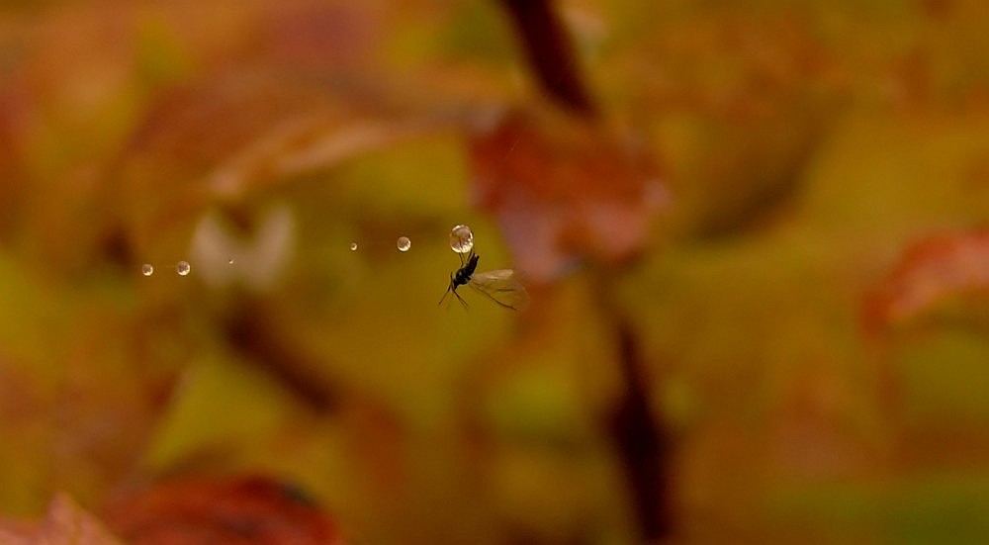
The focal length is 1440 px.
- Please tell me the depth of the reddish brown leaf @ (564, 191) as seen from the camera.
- 11 cm
